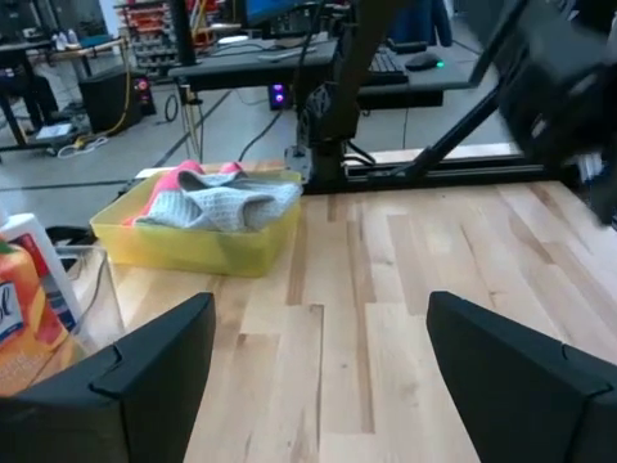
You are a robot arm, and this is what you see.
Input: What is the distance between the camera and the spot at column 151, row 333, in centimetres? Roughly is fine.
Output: I'd say 8 cm.
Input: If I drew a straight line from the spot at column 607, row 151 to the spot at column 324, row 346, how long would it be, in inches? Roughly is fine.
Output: 11 in or so.
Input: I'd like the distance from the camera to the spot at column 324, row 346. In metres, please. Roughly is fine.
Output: Its depth is about 0.40 m.
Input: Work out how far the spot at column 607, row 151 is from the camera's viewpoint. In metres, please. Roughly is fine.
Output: I'd estimate 0.25 m.
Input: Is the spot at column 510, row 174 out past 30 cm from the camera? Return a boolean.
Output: true
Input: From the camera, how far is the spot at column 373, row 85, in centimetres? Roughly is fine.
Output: Somewhere near 107 cm.
